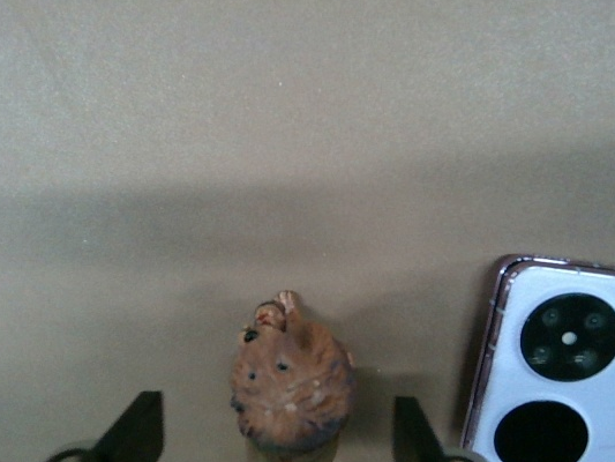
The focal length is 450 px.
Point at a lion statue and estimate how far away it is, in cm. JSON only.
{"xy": [286, 389], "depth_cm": 10.6}
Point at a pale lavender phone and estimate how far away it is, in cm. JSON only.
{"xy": [569, 380], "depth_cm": 14.6}
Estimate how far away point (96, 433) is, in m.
0.199
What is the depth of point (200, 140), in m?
0.160
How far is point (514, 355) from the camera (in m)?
0.147
